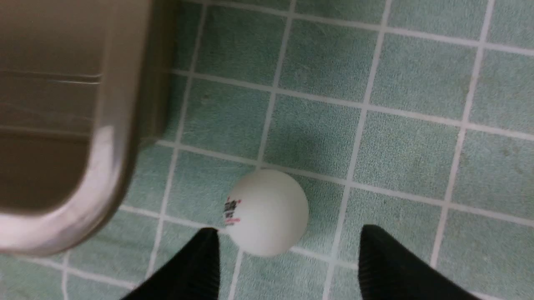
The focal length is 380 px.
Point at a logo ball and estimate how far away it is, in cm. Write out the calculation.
Position in the image: (267, 212)
Edges: (259, 256), (272, 169)
Size in the image = sqrt((272 - 259)^2 + (256 - 169)^2) = 88 px
Actual size: about 4.0 cm
Distance from the camera = focal length * actual size / size in the image = 380 * 4.0 / 88 = 17.3 cm
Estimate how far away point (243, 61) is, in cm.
21.2
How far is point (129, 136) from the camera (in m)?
0.126
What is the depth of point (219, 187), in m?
0.212
